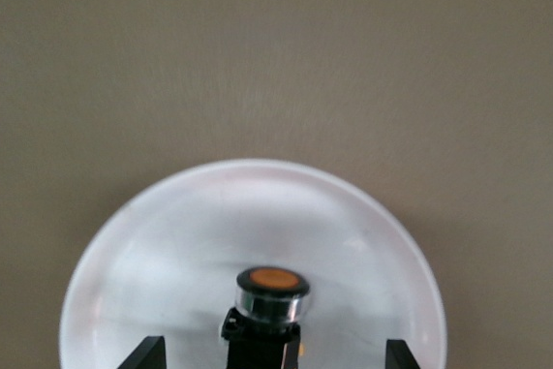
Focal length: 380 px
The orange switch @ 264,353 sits 0.013 m from the gripper's fingertips.
